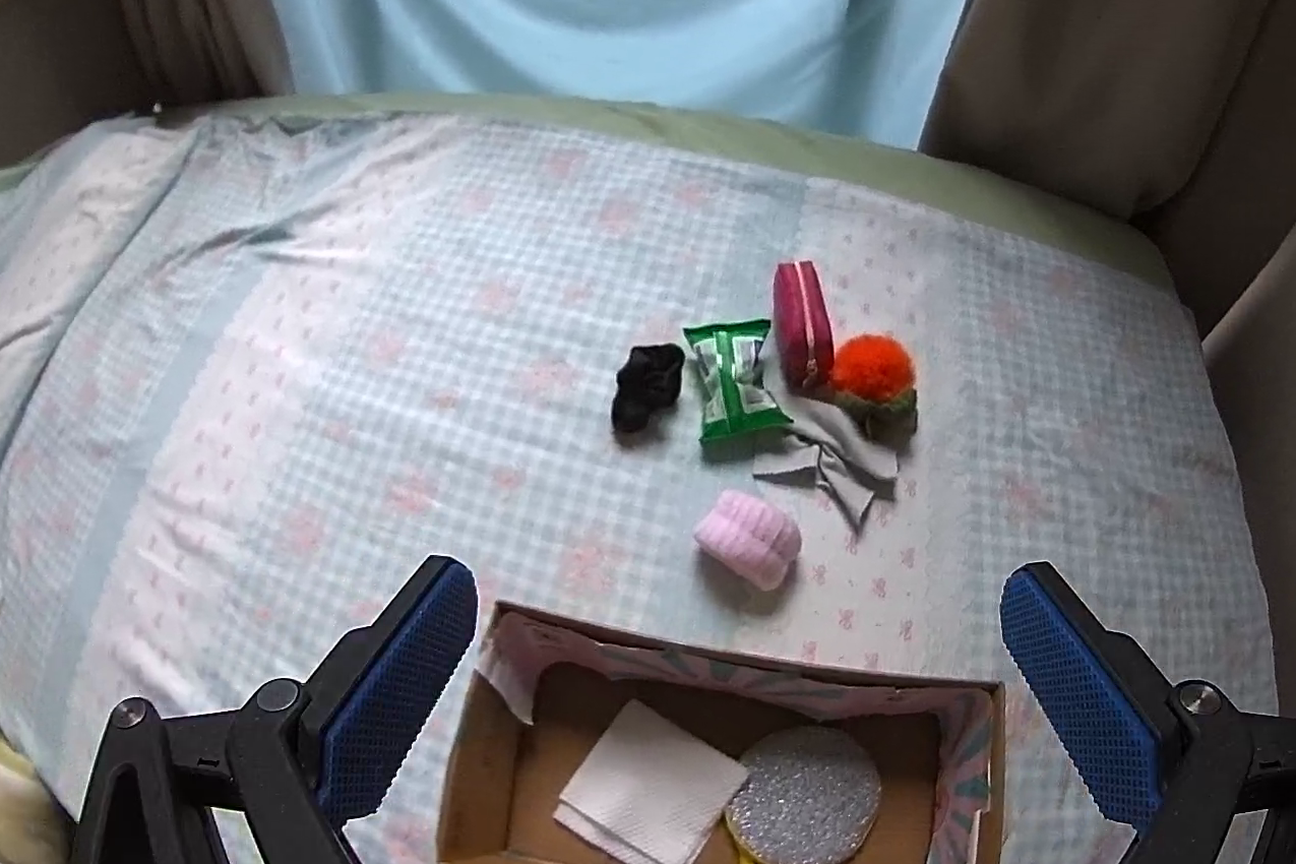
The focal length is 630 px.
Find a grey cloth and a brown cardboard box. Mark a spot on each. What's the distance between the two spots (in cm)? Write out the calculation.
Grey cloth: at (822, 445), depth ≈ 51.8 cm
Brown cardboard box: at (500, 840), depth ≈ 30.9 cm
Difference in the image plane ≈ 33.6 cm
Depth difference = 51.8 - 30.9 = 20.9 cm
Straight-line distance = √(difference in the image plane² + depth difference²) = √(33.6² + 20.9²) = 39.6 cm
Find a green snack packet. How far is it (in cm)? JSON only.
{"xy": [738, 404], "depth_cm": 50.6}
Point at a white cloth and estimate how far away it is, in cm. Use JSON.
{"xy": [653, 789], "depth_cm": 35.4}
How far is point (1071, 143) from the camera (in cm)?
71.5
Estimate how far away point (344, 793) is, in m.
0.060
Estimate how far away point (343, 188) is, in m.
0.636
